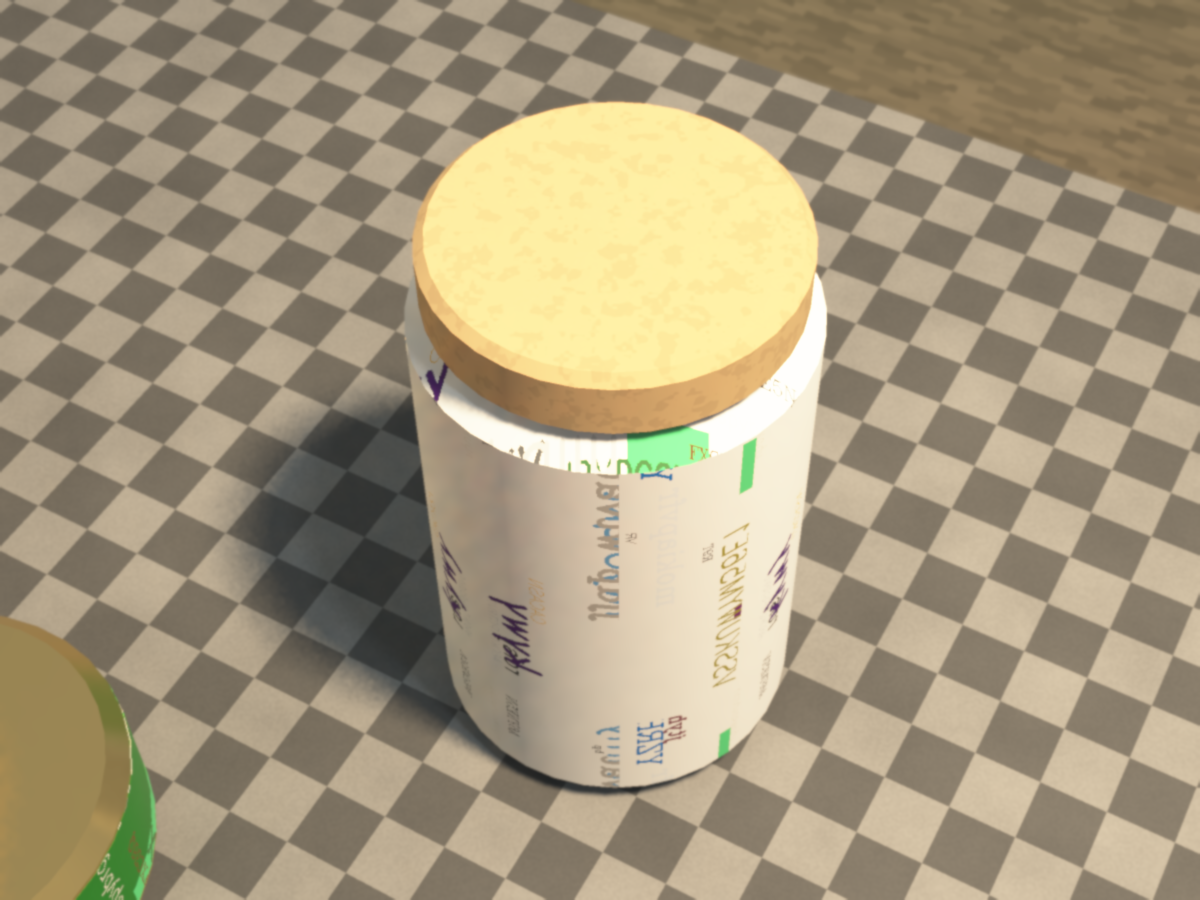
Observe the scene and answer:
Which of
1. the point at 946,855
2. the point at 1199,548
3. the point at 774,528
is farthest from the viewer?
the point at 1199,548

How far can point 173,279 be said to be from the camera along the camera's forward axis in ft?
1.626

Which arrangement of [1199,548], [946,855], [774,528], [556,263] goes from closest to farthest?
1. [556,263]
2. [774,528]
3. [946,855]
4. [1199,548]

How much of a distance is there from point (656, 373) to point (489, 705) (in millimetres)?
116

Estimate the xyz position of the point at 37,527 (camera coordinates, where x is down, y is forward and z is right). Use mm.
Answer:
(19, 444, -135)

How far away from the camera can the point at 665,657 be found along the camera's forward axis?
35.5cm

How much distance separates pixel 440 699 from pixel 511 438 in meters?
0.118

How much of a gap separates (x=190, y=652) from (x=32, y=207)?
16.0 cm

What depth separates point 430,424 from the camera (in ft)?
1.076

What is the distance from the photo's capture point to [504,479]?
1.043 ft

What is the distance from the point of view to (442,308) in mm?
307

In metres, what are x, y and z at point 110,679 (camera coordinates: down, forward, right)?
(0.052, 0.417, -0.110)

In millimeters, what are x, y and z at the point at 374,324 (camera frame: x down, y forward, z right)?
(-33, 485, -59)

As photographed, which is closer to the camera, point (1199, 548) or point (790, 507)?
point (790, 507)

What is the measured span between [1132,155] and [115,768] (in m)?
1.622

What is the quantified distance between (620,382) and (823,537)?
0.155 m

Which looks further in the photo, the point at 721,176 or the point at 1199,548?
the point at 1199,548

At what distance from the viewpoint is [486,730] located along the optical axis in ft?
1.305

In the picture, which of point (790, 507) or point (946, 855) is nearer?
point (790, 507)

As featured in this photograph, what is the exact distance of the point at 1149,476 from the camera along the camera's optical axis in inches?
17.74

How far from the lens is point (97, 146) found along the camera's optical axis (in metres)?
0.529

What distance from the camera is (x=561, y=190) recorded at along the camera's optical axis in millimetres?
323

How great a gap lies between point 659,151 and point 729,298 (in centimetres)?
3.8
